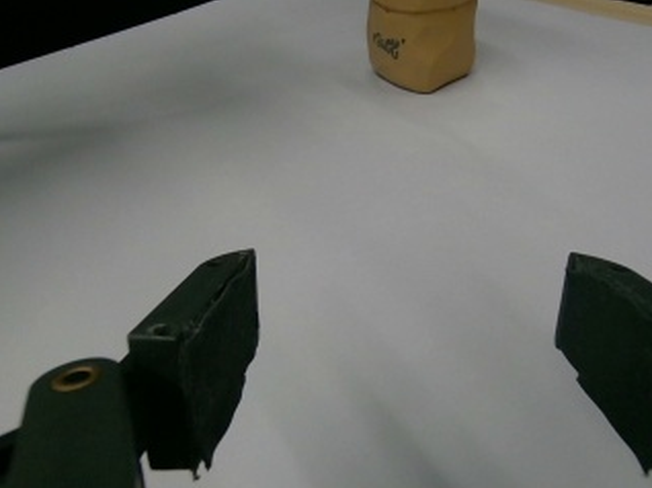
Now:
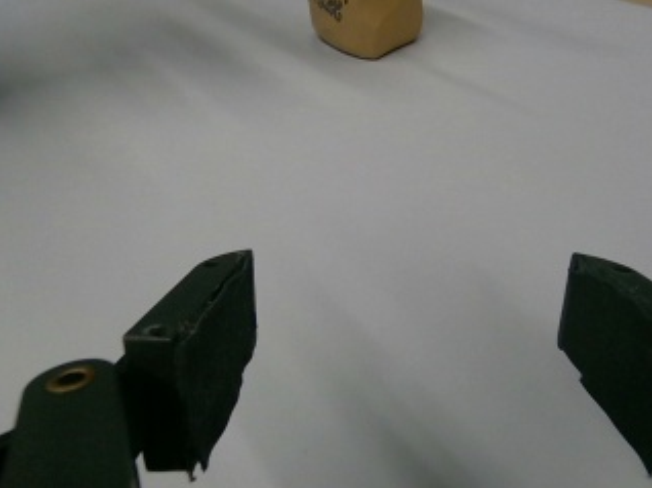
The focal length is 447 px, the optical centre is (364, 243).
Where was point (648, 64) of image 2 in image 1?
out of view
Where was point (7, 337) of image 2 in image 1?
[103, 341]
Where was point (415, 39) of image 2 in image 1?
[467, 74]
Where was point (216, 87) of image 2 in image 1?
[281, 119]
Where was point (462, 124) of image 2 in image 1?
[514, 154]
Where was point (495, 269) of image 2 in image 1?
[547, 294]
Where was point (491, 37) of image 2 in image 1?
[541, 71]
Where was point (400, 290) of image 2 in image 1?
[455, 311]
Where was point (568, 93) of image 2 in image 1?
[620, 124]
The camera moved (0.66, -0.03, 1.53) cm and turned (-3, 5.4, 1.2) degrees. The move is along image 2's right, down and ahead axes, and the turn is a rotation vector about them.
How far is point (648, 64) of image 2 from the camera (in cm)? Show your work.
In image 1: out of view, so can't triangulate
Depth by eye ~ 28.3 cm
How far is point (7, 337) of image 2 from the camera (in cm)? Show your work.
In image 1: (103, 341)
Lens distortion: small
Corrected for the turn = (103, 341) rotated by (3, -5.4, -1.2) degrees = (48, 328)
Disparity in x = 48 - 7 = 41 px
Pixels from centre = 48 - 364 = -316 px
Depth = (focal length * move right - pixels from centre * move ahead) / disparity = (447 * 0.66 - (-316) * 1.53) / 41 = (295.02 - (-483.48)) / 41 = 778.5 / 41 = 19.0 cm
